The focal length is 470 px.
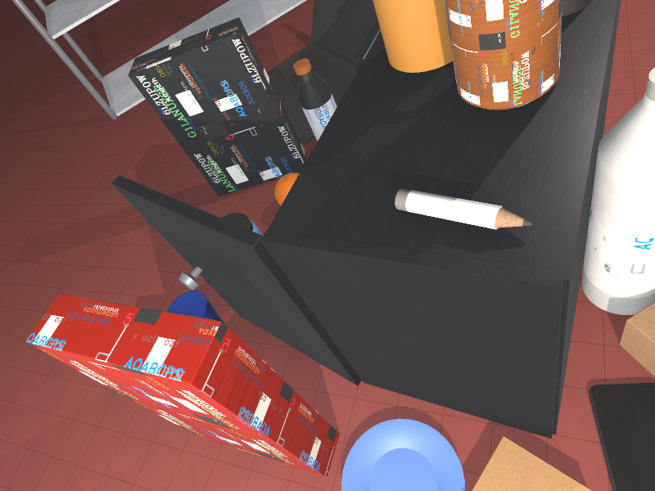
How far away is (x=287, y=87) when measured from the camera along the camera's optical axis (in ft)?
3.735

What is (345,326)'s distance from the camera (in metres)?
0.486

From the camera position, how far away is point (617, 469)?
1.570 feet

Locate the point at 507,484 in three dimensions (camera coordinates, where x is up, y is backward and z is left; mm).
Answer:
(-248, -487, -186)

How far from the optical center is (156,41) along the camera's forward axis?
164.9 centimetres

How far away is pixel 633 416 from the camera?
502 mm

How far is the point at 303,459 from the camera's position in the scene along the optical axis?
518 mm

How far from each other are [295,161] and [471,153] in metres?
0.583

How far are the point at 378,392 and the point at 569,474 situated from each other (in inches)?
9.04

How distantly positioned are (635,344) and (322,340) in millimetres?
348

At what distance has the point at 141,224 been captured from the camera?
3.358ft

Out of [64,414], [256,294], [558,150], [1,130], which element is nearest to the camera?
[558,150]

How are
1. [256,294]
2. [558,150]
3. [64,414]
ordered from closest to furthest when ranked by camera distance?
1. [558,150]
2. [256,294]
3. [64,414]

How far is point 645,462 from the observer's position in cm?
47.4

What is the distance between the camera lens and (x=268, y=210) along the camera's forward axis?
911mm

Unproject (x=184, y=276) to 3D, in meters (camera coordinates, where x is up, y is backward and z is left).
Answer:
(-0.041, -0.622, 0.189)

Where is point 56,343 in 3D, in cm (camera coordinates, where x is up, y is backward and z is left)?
(-8.9, -42.7, 24.5)

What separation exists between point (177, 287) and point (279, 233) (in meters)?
0.534

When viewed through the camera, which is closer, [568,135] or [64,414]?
[568,135]

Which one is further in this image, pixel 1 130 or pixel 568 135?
pixel 1 130

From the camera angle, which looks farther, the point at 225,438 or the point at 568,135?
the point at 225,438

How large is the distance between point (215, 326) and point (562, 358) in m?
0.276

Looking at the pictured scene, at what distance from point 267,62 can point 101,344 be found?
104.9cm
